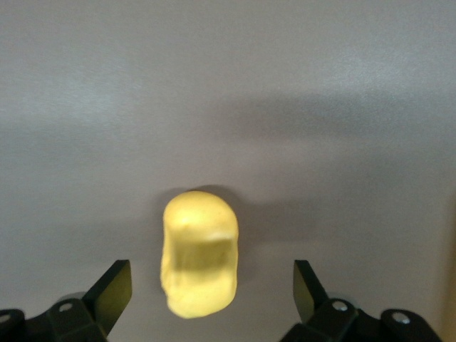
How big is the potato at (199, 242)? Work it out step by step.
Actual span ≈ 8.7 cm
Edges: (199, 191), (199, 317)
Span in the image = 317 − 191 = 126 px
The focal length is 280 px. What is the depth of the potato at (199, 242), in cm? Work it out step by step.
Distance from the camera = focal length × actual span ÷ span in the image = 280 × 8.7 ÷ 126 = 19.3 cm
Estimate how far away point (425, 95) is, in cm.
20.0
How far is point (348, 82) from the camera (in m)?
0.197
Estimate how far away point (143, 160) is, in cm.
20.6
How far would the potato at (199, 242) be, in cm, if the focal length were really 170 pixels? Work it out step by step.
Distance from the camera = focal length × actual span ÷ span in the image = 170 × 8.7 ÷ 126 = 11.7 cm
